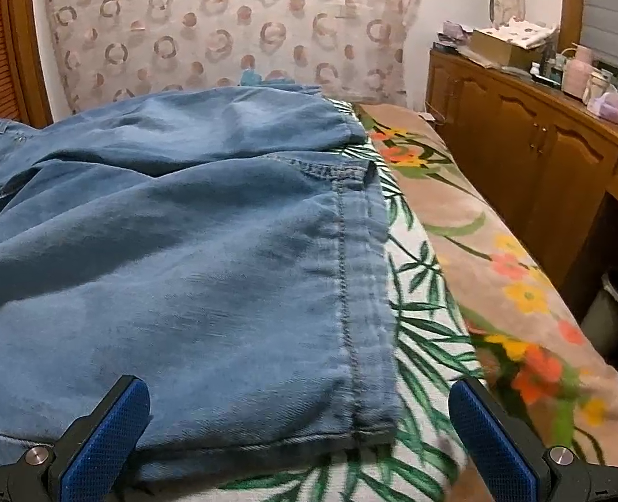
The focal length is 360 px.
Question: In terms of depth, which comes first from the camera: the spot at 130,70 or the spot at 435,157? Tell me briefly.
Answer: The spot at 435,157 sits closer.

Question: Distance of the spot at 498,242 from the lens? Tell me briefly.
Answer: 0.499 meters.

Question: how far apart the spot at 532,297 and the spot at 130,70
Tell me briefly.
Answer: Close to 2.050 meters.

Question: Which is nearer in depth, the spot at 532,297 or the spot at 452,25? Tell me briefly.
Answer: Pretty sure it's the spot at 532,297.

Question: The spot at 557,248 nearer to the lens than the spot at 339,3?
Answer: Yes.

Question: Not the pixel distance, the real one: how far is the spot at 557,248 from the spot at 498,242? Tell me briefly.
Answer: ~0.734 meters

